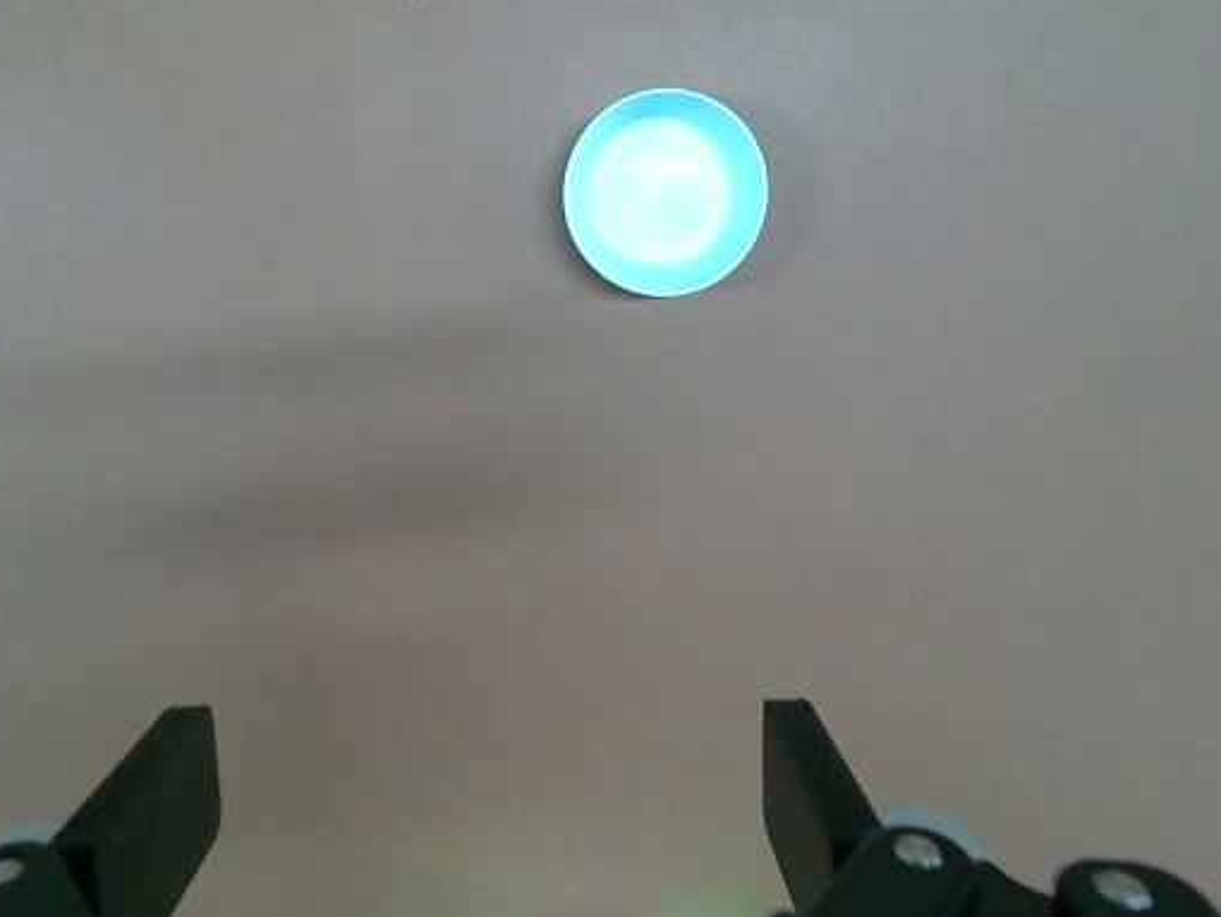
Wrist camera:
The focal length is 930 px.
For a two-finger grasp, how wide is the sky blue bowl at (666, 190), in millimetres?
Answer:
122 millimetres.
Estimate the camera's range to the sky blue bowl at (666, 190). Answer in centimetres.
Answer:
57.9 centimetres.
